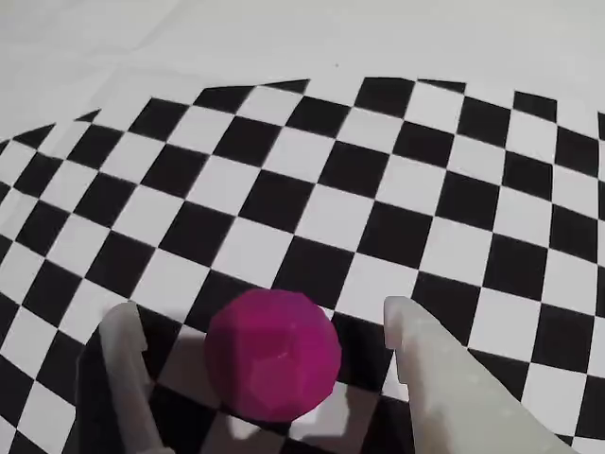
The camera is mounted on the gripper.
[request] Which is closest to the camera between the spot at pixel <470, 229> and the spot at pixel <39, 95>?
[reply] spot at pixel <470, 229>
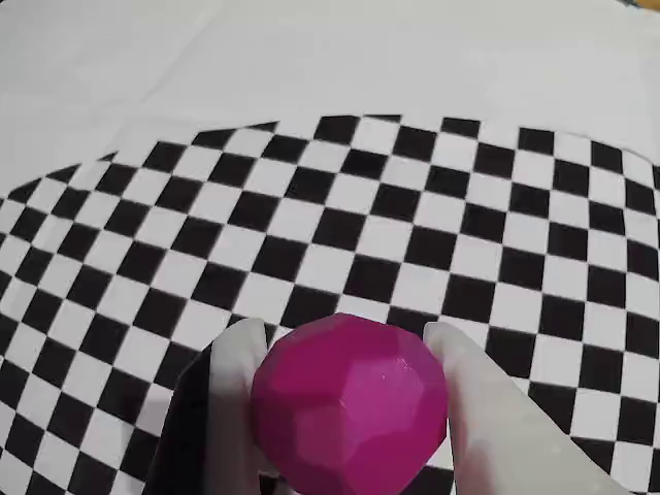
[request] Which is closest to the camera between the spot at pixel <490, 109> and the spot at pixel <574, 434>?
[reply] spot at pixel <574, 434>
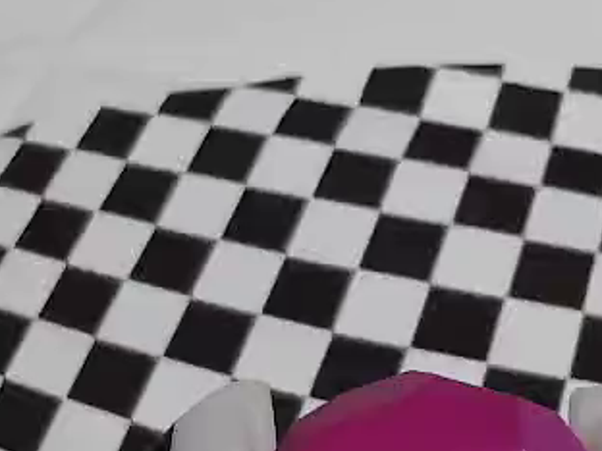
[request] Which is closest to the camera between the spot at pixel <70, 153> and the spot at pixel <579, 326>?
[reply] spot at pixel <579, 326>
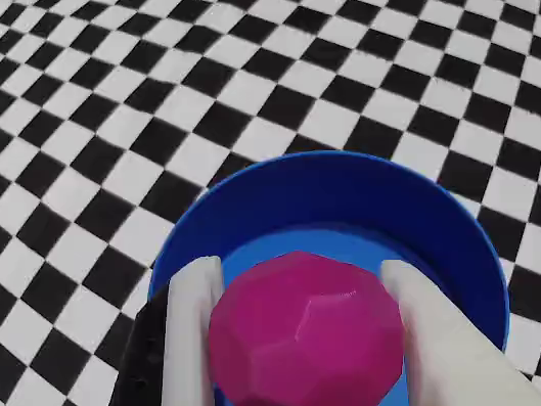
[request] Which is closest to the camera between the spot at pixel <368, 401> and the spot at pixel <442, 87>?
[reply] spot at pixel <368, 401>
